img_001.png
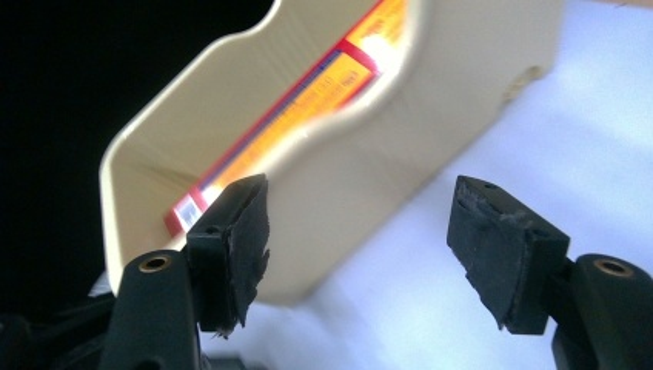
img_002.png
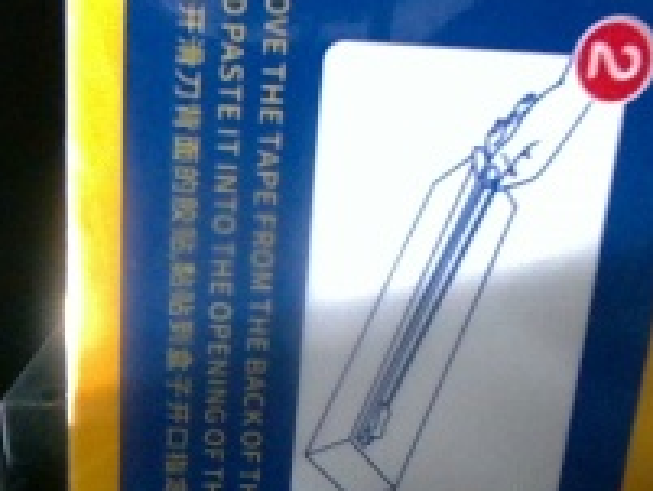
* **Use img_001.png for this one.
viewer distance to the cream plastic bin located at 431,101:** 22 cm
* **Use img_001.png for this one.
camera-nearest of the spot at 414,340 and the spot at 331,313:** The spot at 414,340
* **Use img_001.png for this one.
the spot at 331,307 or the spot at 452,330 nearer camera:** The spot at 452,330
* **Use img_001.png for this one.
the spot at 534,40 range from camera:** 25 cm
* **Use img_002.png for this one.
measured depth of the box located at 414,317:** 7 cm
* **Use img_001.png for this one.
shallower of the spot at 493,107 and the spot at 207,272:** The spot at 207,272
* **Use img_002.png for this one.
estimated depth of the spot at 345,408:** 7 cm
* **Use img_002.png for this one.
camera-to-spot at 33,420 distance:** 7 cm
